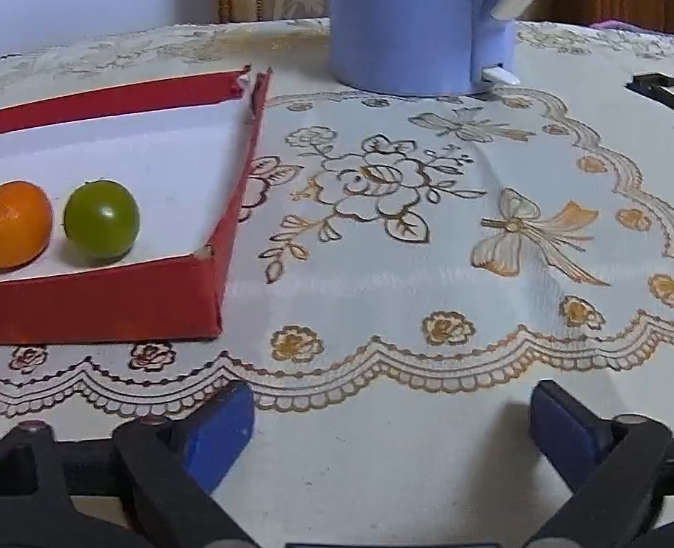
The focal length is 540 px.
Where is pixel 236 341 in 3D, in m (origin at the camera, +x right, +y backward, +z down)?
(-0.035, -0.190, 0.023)

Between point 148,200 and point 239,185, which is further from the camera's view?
point 148,200

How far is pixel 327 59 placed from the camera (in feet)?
1.49

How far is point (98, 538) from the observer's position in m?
0.06

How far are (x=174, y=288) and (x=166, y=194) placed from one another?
11.0cm

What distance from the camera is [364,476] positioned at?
0.14 metres

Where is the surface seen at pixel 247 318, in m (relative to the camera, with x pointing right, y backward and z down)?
(-0.033, -0.199, 0.016)

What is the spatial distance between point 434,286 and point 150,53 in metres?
0.45

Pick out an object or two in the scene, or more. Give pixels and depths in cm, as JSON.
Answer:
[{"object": "red box", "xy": [29, 308], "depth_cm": 17.5}]

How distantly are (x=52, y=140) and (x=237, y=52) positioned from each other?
0.22 metres

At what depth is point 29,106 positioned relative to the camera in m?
0.31

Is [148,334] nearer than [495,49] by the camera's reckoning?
Yes

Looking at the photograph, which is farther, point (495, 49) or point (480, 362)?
point (495, 49)

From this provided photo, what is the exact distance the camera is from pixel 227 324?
197 mm

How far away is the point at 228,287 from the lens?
214 mm

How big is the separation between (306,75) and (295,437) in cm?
33.1

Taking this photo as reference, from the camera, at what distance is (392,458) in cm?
14.8

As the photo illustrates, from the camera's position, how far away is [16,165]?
311 millimetres
